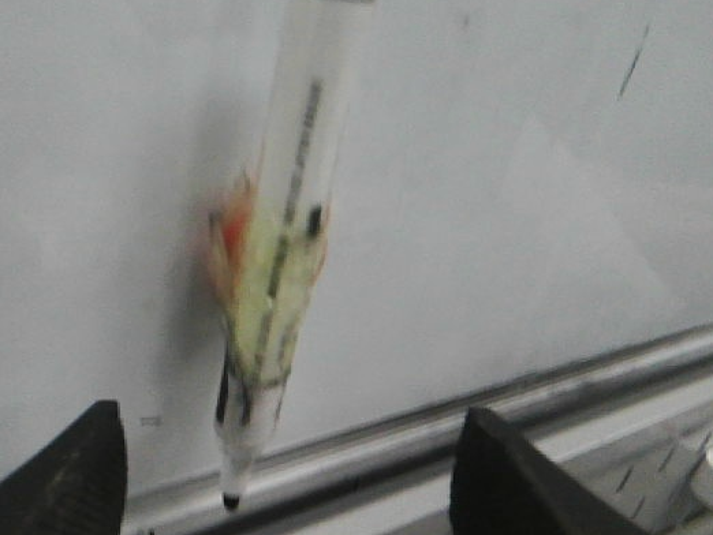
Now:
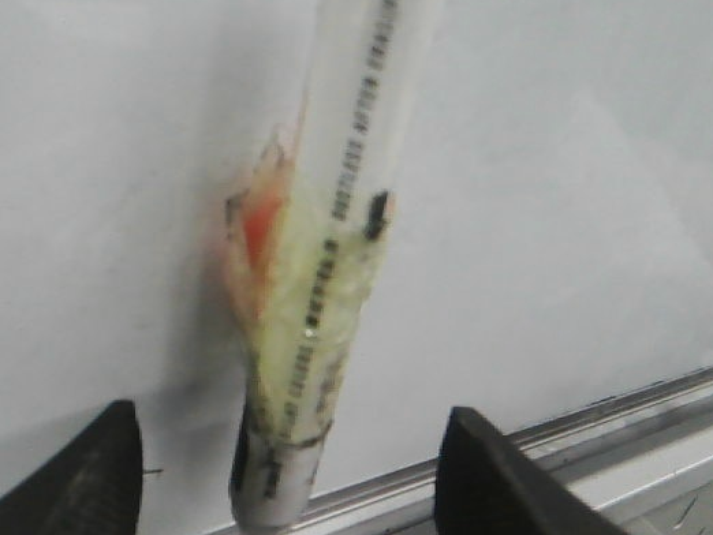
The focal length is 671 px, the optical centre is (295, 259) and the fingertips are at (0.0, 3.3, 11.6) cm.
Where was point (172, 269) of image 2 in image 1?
[170, 265]
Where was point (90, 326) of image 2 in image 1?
[110, 307]
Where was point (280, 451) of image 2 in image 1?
[252, 391]
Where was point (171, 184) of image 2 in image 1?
[169, 206]
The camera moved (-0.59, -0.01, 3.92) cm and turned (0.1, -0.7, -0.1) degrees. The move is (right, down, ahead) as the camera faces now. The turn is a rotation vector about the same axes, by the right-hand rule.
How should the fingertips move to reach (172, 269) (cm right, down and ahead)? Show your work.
In image 1: (170, 265)
Lens distortion: small
Corrected for the turn = (170, 265) rotated by (-0.1, 0.7, 0.1) degrees = (178, 266)
Parallax in x = 178 - 172 = 6 px, too small to triangulate
Depth by eye ~ 10.4 cm
Right of the camera = (x - centre x) * depth / focal length = (172 - 295) * 10.4 / 671 = -1.9 cm
Down from the camera = (y - centre y) * depth / focal length = (269 - 259) * 10.4 / 671 = 0.2 cm
Offset = (right, down, depth) - fingertips = (-1.9, 0.2, 10.4) - (0.0, 3.3, 11.6) = (-1.9, -3.1, -1.2) cm
Would closing now pinch that exact spot? no
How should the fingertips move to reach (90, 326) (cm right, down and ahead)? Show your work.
In image 1: (110, 307)
Lens distortion: small
Corrected for the turn = (110, 307) rotated by (-0.1, 0.7, 0.1) degrees = (119, 308)
Parallax in x = 119 - 90 = 29 px
Pixels from centre = 119 - 295 = -176 px
Depth = (focal length * move right - pixels from centre * move ahead) / parallax = (671 * (-0.59) - (-176) * 3.92) / 29 = (-395.89 - (-689.92)) / 29 = 294.03 / 29 = 10.1 cm
Right of the camera = (x - centre x) * depth / focal length = (90 - 295) * 10.1 / 671 = -3.1 cm
Down from the camera = (y - centre y) * depth / focal length = (326 - 259) * 10.1 / 671 = 1.0 cm
Offset = (right, down, depth) - fingertips = (-3.1, 1.0, 10.1) - (0.0, 3.3, 11.6) = (-3.1, -2.3, -1.5) cm
Would closing now pinch that exact spot? no
